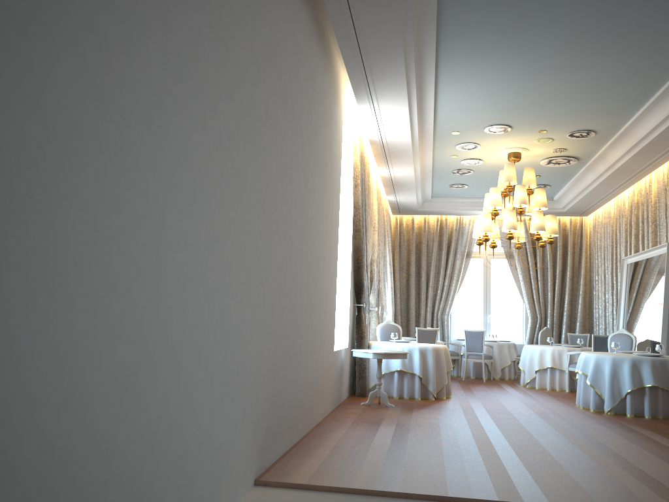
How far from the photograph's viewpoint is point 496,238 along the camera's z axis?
10683 mm

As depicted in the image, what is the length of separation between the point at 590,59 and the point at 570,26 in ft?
2.97

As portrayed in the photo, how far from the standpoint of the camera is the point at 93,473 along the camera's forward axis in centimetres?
214

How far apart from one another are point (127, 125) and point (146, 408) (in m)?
1.21

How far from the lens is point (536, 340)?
1447 cm

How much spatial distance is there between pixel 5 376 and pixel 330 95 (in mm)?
5791

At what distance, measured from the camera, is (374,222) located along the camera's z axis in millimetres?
11428

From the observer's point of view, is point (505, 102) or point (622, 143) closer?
point (505, 102)

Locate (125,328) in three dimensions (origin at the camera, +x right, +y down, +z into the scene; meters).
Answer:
(-0.84, 0.31, 2.34)

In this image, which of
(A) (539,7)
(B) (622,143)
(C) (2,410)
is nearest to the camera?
(C) (2,410)

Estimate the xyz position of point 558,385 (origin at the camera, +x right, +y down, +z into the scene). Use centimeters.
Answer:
(432, 259, 1117)

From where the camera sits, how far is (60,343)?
6.33ft

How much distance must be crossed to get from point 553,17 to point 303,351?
4.23 metres

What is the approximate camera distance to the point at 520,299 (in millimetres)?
15180

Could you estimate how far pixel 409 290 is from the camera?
15183 mm

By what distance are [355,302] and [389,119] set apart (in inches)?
124

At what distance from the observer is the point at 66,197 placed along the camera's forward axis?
76.7 inches

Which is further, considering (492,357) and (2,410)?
(492,357)

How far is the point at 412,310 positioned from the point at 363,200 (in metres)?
6.47

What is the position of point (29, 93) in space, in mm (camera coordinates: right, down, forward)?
(-926, -476, 1756)

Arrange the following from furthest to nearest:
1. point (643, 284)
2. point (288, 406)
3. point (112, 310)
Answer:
point (643, 284)
point (288, 406)
point (112, 310)

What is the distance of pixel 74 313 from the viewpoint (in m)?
2.00

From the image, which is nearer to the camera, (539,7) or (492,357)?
(539,7)
